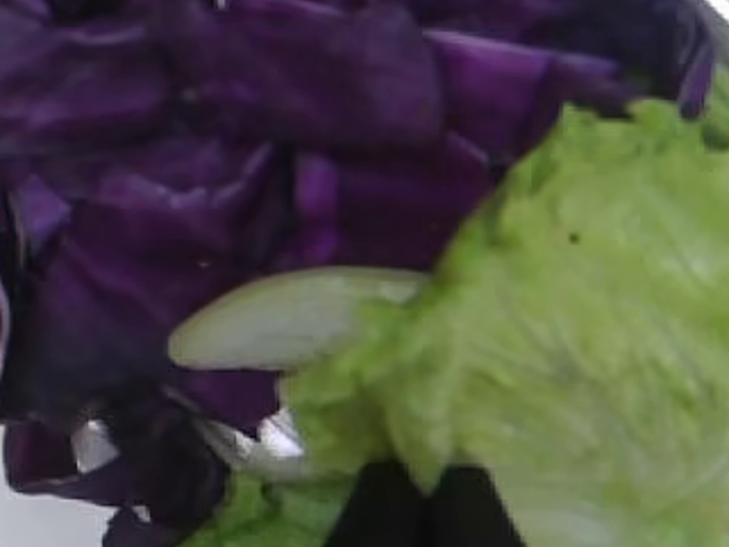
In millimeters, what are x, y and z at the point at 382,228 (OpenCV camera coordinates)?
(3, -6, 153)

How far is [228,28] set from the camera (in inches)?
5.77

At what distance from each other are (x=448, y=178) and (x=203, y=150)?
3.7cm

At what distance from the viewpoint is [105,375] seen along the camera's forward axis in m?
0.175

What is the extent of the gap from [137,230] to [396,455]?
66 millimetres

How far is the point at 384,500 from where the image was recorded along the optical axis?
0.349 ft

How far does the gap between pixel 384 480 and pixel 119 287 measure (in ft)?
0.238

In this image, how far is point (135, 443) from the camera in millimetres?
179

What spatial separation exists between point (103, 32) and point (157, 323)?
0.150 ft

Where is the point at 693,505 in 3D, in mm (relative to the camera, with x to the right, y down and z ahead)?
(42, 29, 139)

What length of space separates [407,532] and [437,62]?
0.063 meters

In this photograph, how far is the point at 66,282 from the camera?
0.172 meters

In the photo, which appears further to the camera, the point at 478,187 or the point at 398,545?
the point at 478,187

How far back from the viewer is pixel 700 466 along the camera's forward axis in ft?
0.436

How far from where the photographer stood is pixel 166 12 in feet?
0.489

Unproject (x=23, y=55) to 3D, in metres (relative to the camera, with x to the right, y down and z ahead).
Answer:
(-0.045, -0.029, 0.150)

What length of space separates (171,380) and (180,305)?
0.014m

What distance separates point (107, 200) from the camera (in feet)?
0.536

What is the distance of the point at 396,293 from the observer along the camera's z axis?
14.8 cm
